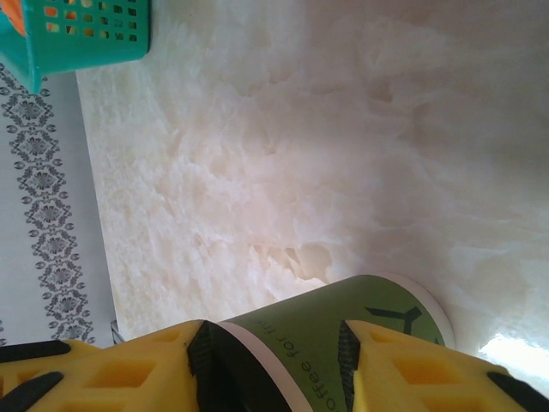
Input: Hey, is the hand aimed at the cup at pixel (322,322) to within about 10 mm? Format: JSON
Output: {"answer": false}
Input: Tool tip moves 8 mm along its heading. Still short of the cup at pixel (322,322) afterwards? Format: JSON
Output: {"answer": true}
